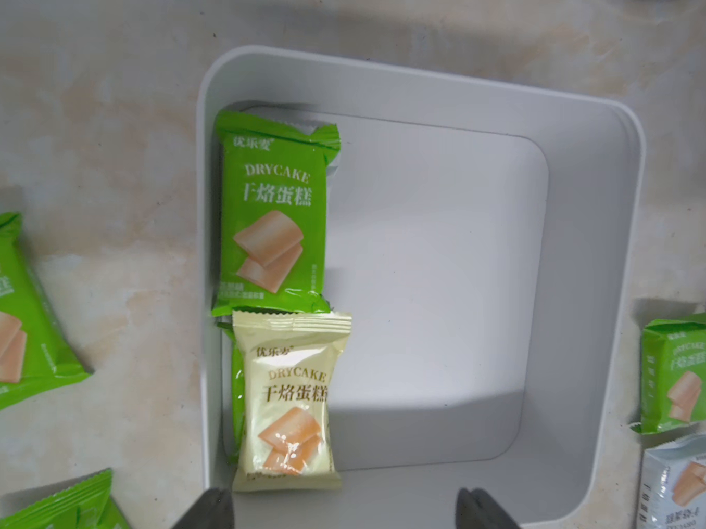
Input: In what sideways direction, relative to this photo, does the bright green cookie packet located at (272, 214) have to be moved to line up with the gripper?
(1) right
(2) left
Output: 1
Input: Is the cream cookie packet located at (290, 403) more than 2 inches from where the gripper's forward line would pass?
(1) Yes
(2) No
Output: 2
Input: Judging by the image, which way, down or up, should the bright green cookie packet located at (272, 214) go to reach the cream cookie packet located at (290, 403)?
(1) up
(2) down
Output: 2
